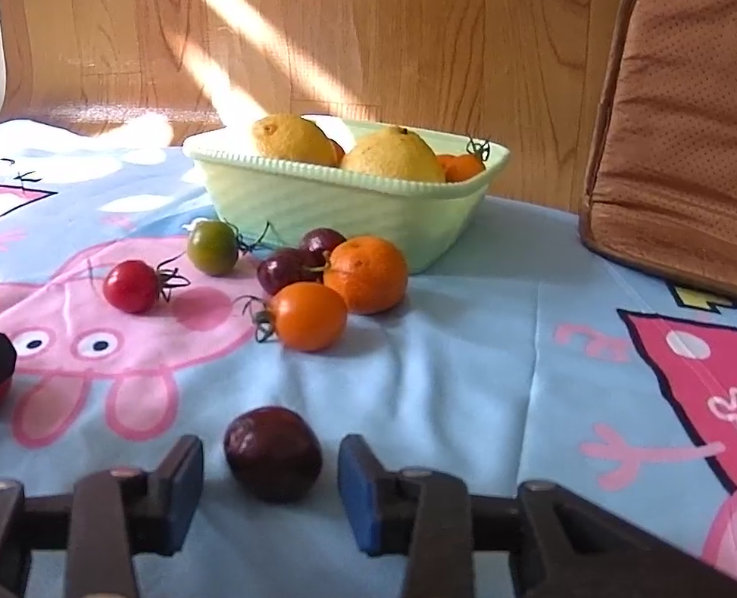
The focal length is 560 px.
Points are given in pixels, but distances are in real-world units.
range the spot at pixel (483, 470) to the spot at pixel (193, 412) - 10.1 centimetres.
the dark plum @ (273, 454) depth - 14.1 centimetres.
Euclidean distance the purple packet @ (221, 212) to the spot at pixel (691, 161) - No purple packet visible.
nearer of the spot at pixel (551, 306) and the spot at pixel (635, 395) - The spot at pixel (635, 395).
